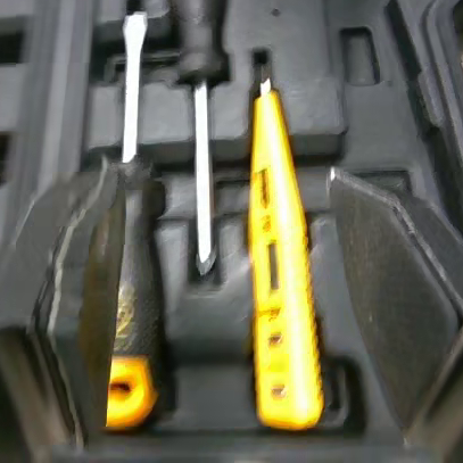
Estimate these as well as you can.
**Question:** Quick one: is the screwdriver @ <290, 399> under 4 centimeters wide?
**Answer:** Yep

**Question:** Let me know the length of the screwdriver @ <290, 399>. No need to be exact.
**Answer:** Around 12 centimeters

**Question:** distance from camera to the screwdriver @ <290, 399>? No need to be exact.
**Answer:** Around 12 centimeters

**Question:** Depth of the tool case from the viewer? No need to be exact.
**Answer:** Around 6 centimeters

